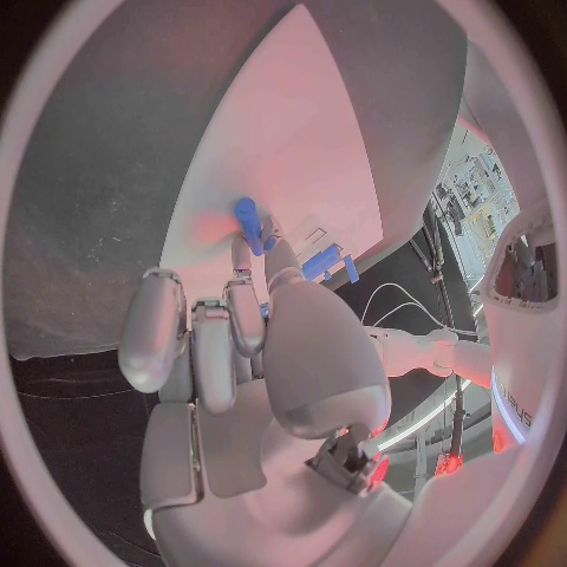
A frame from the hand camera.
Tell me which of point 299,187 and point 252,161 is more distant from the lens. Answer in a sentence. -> Looking at point 299,187 and point 252,161, the one further back is point 299,187.
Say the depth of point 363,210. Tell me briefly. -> The scene depth at point 363,210 is 179 mm.
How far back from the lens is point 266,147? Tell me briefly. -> The photo places point 266,147 at a depth of 73 mm.
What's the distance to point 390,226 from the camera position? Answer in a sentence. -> The estimated depth of point 390,226 from the camera is 279 mm.
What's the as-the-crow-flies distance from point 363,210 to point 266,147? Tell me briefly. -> The straight-line distance between point 363,210 and point 266,147 is 157 mm.
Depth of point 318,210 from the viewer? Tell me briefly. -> Looking through the camera, point 318,210 is about 144 mm away.
